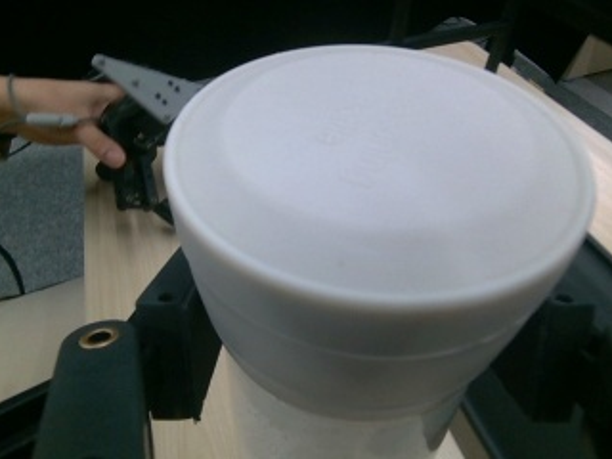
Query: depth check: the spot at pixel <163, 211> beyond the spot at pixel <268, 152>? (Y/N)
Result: Y
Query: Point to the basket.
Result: basket not found
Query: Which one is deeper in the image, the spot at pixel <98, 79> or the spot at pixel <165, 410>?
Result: the spot at pixel <98, 79>
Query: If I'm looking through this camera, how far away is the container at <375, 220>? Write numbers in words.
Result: two inches
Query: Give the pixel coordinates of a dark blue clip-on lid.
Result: can't see any dark blue clip-on lid
